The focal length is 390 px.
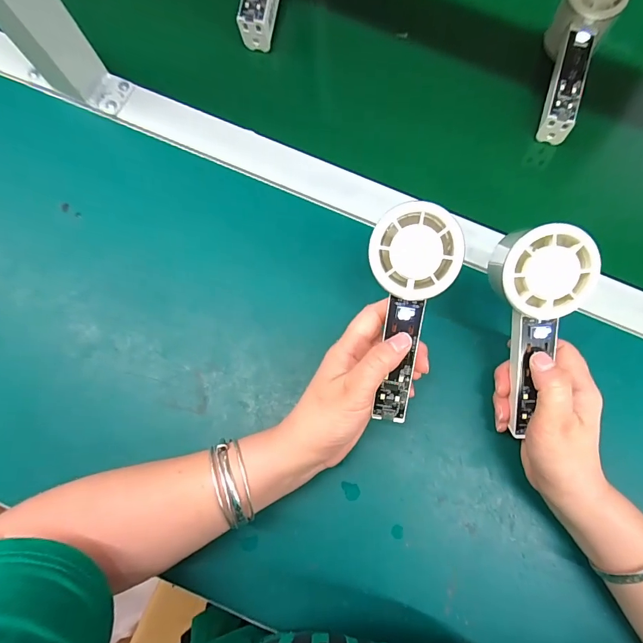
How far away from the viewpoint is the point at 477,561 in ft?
0.920

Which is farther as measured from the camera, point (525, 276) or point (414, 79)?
point (414, 79)

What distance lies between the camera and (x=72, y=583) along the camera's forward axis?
0.214 meters

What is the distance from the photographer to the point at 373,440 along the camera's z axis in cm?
31.9

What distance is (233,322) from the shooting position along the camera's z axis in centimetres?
36.4

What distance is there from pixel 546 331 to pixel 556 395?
0.044m

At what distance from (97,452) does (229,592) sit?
0.166 meters

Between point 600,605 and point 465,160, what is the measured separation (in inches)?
18.61

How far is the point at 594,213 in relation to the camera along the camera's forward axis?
1.255 metres

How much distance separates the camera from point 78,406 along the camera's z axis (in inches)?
14.14

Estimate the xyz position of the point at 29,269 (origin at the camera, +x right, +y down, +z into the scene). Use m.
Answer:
(-0.258, -0.042, 0.395)

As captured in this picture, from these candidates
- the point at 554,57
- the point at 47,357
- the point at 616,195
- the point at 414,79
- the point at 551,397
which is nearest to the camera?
the point at 551,397

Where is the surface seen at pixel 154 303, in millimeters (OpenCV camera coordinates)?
(-147, -12, 377)

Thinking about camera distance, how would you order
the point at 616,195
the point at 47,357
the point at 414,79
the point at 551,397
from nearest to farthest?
1. the point at 551,397
2. the point at 47,357
3. the point at 414,79
4. the point at 616,195

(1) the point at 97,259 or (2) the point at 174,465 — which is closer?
(2) the point at 174,465

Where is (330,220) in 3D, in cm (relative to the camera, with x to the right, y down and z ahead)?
(1.2, -9.1, 37.8)

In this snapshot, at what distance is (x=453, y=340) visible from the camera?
336 millimetres

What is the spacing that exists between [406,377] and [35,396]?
0.322 metres

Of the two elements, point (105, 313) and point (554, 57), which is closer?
point (105, 313)

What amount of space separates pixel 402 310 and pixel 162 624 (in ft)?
1.718

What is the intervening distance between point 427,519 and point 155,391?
0.256 metres

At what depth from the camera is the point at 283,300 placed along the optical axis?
14.37 inches

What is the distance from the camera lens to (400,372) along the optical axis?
0.276 m
